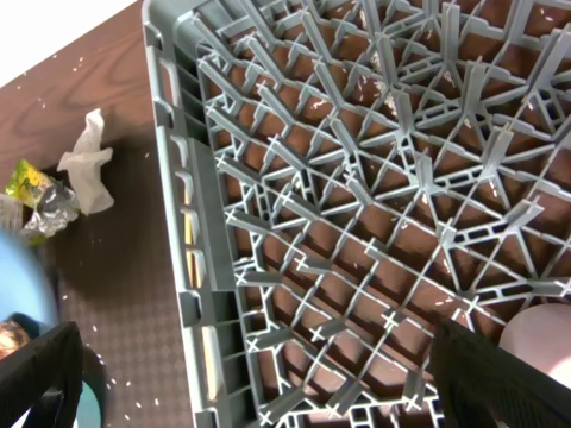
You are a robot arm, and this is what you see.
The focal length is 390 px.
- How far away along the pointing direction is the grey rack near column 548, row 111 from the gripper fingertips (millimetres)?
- Approximately 253 millimetres.
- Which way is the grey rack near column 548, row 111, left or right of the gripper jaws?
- Right.
